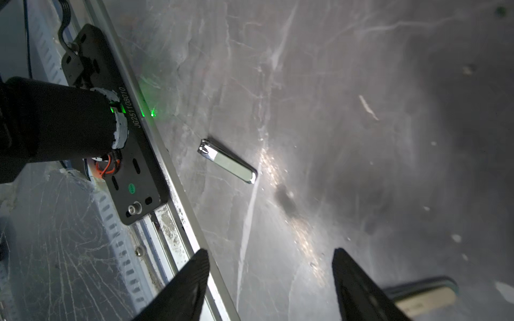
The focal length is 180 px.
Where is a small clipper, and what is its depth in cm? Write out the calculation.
Pixel: (211, 152)
Opposite edges: (200, 144), (256, 178)
Size in the image = sqrt((256 - 200)^2 + (178 - 144)^2) = 66 px
Physical size: about 5.5 cm
Distance = focal length * physical size / size in the image = 180 * 5.5 / 66 = 15.0 cm
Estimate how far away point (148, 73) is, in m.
0.183
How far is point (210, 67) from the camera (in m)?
0.157
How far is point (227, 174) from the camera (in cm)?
16.0
